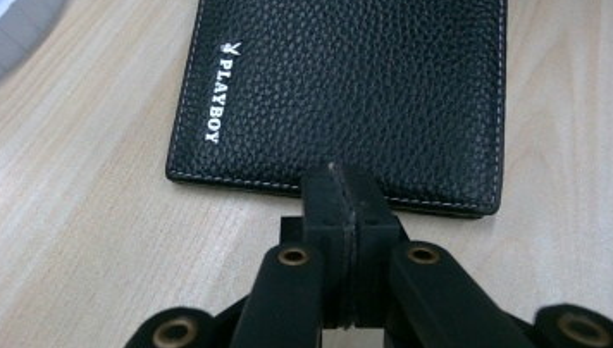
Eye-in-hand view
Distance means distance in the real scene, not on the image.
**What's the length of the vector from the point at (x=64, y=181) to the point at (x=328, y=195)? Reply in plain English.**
My estimate is 3.7 in.

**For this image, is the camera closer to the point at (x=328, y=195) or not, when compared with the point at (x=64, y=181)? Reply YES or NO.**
YES

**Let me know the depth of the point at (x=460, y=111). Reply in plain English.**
It's 4.4 in away.

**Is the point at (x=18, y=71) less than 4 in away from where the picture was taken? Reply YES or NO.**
NO

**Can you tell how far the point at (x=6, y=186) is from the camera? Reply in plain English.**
Roughly 4.8 in from the viewpoint.

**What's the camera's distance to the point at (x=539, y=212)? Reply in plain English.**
The point at (x=539, y=212) sits about 4.4 in away.

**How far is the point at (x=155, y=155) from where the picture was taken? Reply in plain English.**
Close to 4.9 in.

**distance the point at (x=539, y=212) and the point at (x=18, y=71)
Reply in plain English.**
7.4 in or so.

